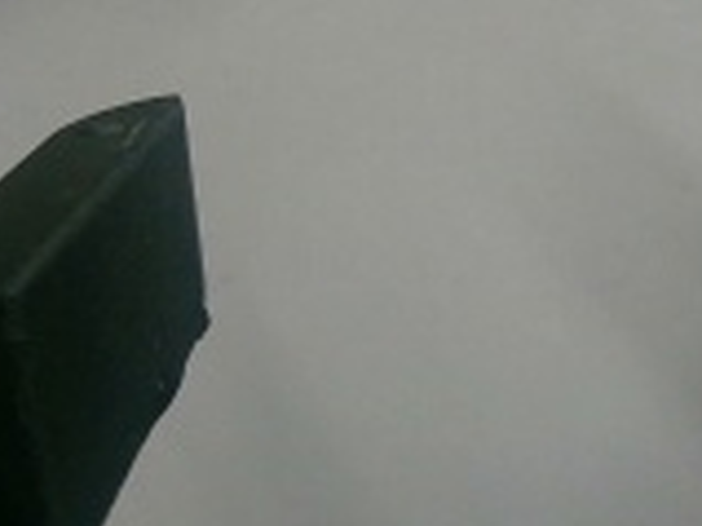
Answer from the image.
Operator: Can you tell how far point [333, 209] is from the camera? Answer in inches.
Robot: Approx. 7.1in.
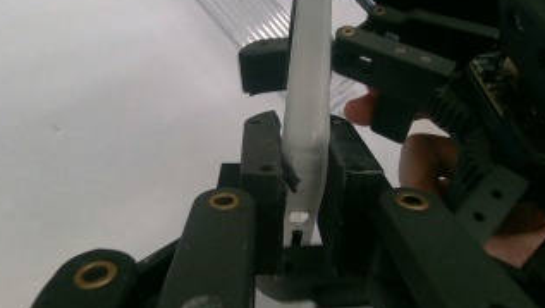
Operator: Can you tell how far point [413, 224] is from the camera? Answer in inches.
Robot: Approx. 2.6in.
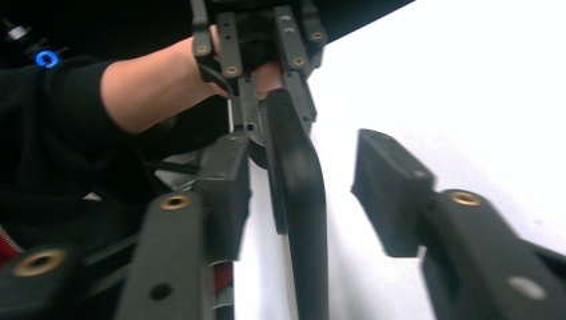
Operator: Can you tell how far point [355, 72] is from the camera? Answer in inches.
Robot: Approx. 16.4in.
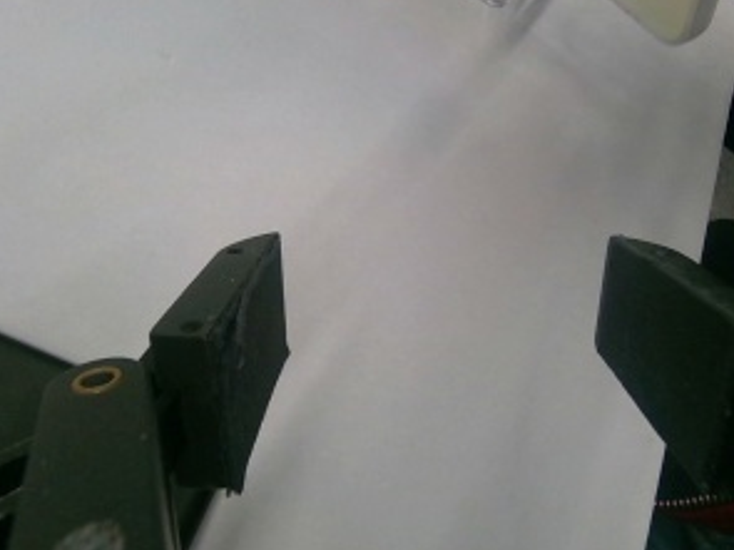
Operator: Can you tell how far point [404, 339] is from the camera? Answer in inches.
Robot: Approx. 7.6in.
